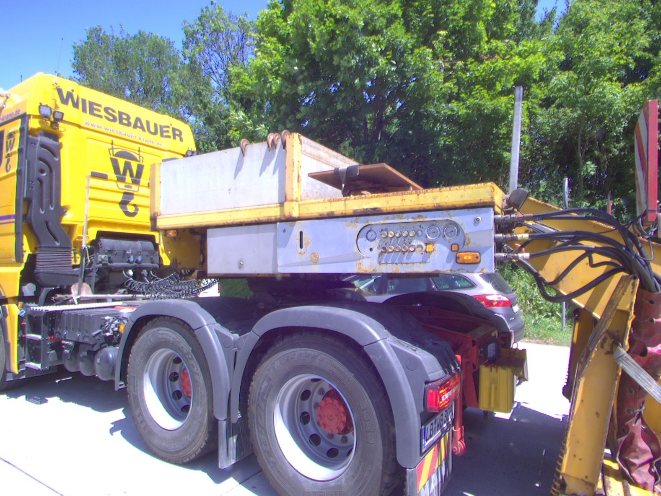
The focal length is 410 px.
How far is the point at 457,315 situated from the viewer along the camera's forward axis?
3687 mm

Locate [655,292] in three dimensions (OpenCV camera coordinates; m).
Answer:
(1.33, 0.18, 1.67)

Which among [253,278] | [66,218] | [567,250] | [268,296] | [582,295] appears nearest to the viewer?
[582,295]

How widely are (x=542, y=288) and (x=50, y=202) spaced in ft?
16.5

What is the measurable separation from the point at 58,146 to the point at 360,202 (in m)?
4.36

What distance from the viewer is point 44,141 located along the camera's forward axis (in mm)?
4706

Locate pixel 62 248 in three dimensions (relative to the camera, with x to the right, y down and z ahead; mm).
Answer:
(-3124, 7, 4838)

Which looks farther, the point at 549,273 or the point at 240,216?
the point at 240,216

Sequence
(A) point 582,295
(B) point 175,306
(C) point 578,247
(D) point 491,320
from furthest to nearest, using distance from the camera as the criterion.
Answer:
(B) point 175,306 → (D) point 491,320 → (C) point 578,247 → (A) point 582,295

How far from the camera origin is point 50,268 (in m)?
4.73

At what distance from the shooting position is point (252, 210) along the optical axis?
256 centimetres

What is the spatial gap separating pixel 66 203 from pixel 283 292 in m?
3.18

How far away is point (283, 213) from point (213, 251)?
1.22m

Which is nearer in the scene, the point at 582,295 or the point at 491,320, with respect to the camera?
the point at 582,295

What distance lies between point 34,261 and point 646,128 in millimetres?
5802

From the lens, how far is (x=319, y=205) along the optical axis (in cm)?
240

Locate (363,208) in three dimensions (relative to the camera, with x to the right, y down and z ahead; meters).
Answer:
(0.18, -0.20, 2.19)

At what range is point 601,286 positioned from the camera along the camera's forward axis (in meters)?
2.11

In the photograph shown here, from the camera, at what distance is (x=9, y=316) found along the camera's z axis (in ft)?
14.7

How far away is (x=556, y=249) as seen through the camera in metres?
2.21

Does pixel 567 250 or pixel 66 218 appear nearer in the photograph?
pixel 567 250

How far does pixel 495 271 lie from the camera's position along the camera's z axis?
77.8 inches

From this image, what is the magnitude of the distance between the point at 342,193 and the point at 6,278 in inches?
165
